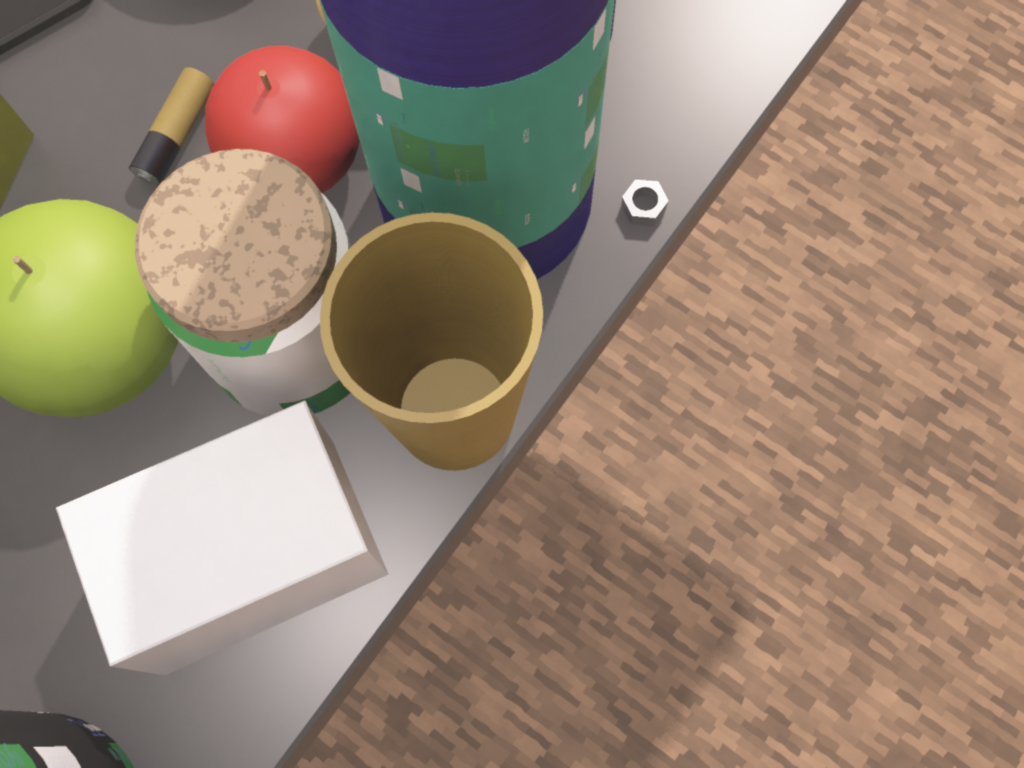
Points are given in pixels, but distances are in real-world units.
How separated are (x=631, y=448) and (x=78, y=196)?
84.7 cm

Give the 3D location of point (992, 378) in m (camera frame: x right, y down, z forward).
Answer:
(0.525, -0.006, 1.277)

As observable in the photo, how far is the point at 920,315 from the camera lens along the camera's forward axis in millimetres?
1299

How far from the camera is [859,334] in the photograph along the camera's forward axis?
129.4cm

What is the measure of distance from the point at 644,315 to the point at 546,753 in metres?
0.480

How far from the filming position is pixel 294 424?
395 millimetres

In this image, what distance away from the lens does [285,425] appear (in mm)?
395

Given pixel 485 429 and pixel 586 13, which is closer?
pixel 586 13

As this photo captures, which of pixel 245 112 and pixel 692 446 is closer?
pixel 245 112

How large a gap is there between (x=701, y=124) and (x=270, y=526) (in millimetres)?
247

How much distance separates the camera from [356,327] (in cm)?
38.2

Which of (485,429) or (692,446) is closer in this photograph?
(485,429)

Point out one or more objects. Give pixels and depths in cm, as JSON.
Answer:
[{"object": "jar", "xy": [245, 275], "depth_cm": 36.6}, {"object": "cup", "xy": [435, 334], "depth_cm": 43.7}]

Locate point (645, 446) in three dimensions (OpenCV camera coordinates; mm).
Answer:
(144, 67, 1262)

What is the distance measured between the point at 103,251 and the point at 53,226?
0.019 m

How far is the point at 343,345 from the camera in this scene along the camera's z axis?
367mm

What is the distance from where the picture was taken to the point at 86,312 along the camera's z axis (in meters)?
0.399

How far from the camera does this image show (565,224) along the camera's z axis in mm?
441
